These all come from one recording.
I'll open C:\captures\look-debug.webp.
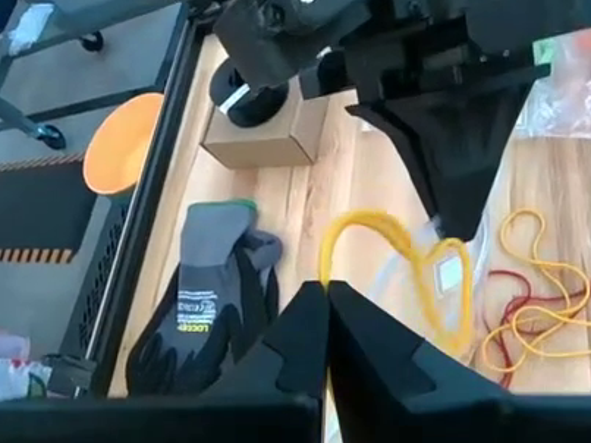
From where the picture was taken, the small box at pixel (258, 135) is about four hundred forty millimetres away.
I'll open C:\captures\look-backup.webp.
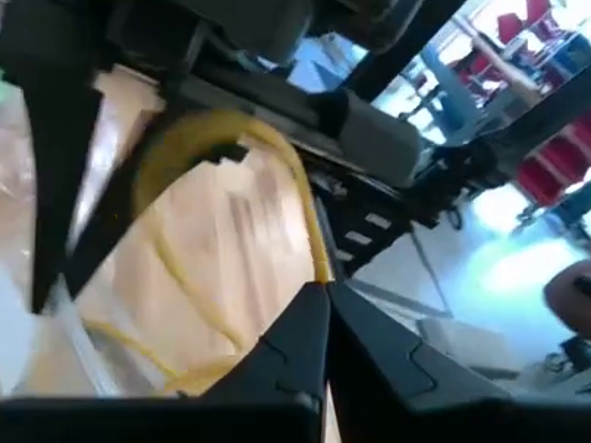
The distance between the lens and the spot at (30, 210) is three hundred one millimetres.
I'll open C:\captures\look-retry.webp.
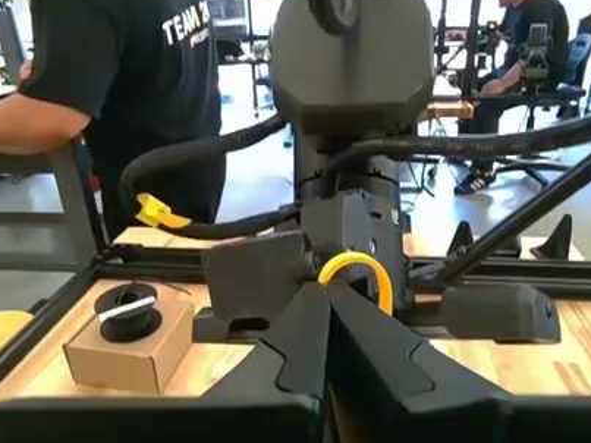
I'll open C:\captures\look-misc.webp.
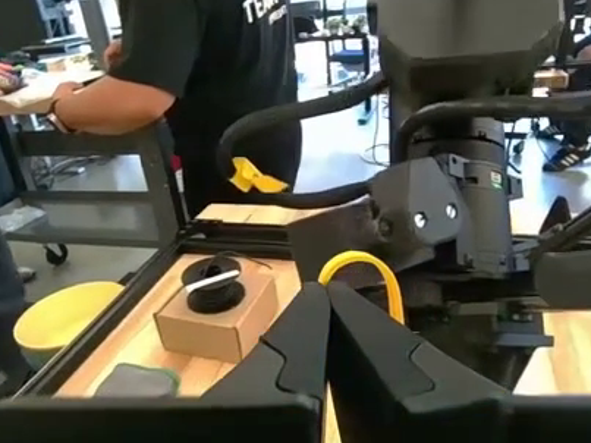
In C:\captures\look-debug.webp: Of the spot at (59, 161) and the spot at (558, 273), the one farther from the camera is the spot at (59, 161).
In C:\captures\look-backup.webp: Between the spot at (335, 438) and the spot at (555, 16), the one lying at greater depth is the spot at (555, 16).
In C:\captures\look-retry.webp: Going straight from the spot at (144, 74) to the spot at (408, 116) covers seven hundred sixty-seven millimetres.
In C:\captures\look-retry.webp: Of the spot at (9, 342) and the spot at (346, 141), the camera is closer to the spot at (346, 141).
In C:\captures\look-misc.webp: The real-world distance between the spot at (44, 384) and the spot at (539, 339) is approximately four hundred eighty-five millimetres.
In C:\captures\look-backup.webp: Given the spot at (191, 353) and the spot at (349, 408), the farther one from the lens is the spot at (191, 353).
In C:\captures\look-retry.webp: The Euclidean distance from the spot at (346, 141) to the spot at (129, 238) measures seven hundred millimetres.
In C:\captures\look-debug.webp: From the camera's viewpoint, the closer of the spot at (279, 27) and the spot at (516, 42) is the spot at (516, 42).
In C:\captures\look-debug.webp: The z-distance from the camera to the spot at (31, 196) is two thousand one hundred thirty-seven millimetres.
